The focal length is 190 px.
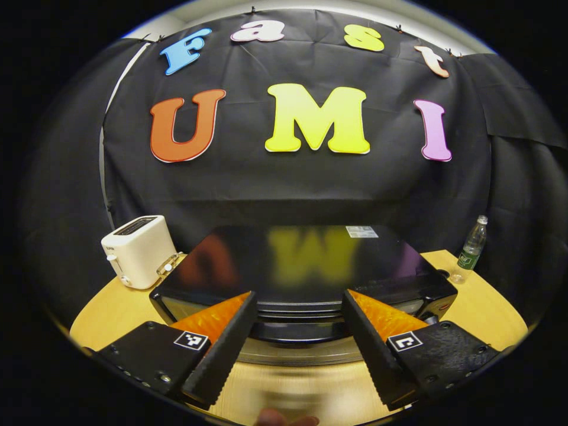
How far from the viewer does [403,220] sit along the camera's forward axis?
58.1cm

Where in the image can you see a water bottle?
(472, 251)

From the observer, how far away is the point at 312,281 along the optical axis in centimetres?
16.9

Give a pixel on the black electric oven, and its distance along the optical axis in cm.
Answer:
[300,261], 20.8 cm

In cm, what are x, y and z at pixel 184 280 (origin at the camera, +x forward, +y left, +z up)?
(17.0, 10.8, -7.9)

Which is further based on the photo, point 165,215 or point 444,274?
point 165,215

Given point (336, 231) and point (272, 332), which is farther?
point (336, 231)

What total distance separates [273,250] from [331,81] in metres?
0.65

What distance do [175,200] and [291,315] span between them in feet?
2.02

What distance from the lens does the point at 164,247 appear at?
18.41 inches

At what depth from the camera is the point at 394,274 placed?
6.46 inches

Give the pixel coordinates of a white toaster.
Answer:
[138, 251]

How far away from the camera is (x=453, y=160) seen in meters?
0.50

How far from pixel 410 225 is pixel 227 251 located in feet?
2.12

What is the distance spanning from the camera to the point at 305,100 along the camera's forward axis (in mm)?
516

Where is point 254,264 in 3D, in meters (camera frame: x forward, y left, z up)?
(0.204, 0.034, -0.065)

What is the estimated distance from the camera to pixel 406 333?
0.190 feet

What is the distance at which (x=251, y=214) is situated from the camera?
59.5 centimetres

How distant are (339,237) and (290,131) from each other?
0.44m

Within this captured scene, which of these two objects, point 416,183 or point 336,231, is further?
point 416,183
